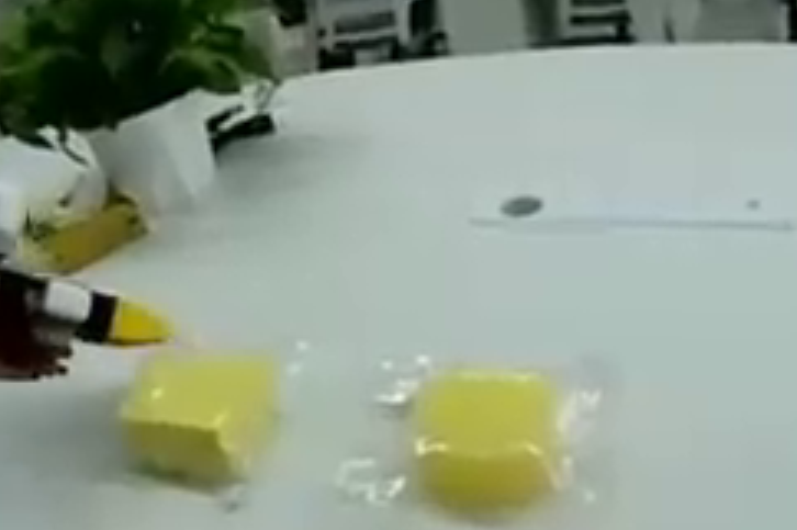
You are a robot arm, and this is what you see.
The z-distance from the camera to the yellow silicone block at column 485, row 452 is 33.1 centimeters.
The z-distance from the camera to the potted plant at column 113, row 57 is 65.6 centimeters.
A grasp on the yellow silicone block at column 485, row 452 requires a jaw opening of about 7.5 centimeters.
